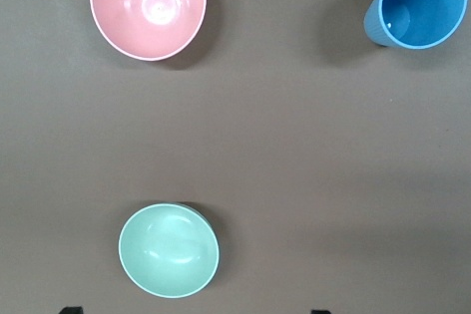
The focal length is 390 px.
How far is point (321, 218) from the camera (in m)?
0.538
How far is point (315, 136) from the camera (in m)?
0.512
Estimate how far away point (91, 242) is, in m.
0.577
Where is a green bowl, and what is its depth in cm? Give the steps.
Pixel: (169, 248)
Edges: (119, 250), (218, 250)
Size in the image = 218 - 119 = 99 px
Actual size ≈ 13.4 cm
Distance = focal length * actual size / size in the image = 390 * 13.4 / 99 = 52.8 cm
